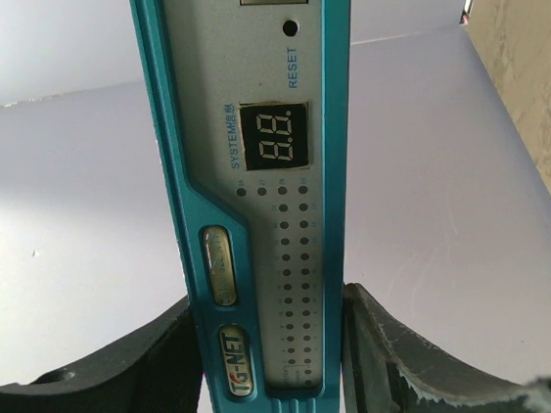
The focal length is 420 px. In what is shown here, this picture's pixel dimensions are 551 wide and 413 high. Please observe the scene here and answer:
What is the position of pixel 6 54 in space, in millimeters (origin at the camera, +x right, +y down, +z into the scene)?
(-411, -233, 674)

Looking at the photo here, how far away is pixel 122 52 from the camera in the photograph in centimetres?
68.8

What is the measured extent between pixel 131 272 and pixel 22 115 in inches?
15.03

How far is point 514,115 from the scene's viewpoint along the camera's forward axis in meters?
0.554

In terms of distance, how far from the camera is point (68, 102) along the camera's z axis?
74.2 cm

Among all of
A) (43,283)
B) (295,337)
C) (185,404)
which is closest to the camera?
(185,404)

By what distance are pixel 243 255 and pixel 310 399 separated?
58 millimetres

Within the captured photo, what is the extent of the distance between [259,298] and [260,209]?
28mm

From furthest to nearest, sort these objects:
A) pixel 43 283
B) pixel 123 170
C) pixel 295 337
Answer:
pixel 123 170 → pixel 43 283 → pixel 295 337

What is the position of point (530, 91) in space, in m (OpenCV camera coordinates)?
(0.319, -0.144, 0.503)

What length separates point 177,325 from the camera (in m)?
0.100

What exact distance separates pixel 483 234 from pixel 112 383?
52.7 cm

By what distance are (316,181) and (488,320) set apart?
448 millimetres

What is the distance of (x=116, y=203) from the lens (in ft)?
2.067

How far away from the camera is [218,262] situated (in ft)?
0.363

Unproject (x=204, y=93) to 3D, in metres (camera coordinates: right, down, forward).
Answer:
(-0.015, -0.024, 0.093)

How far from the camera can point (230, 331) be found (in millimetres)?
121

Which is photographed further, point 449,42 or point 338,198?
point 449,42

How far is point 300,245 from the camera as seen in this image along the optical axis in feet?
0.362

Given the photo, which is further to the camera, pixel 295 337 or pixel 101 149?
pixel 101 149

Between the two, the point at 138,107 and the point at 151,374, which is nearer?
the point at 151,374

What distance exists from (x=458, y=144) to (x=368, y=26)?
246 mm

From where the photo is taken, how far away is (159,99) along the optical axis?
9.3 centimetres
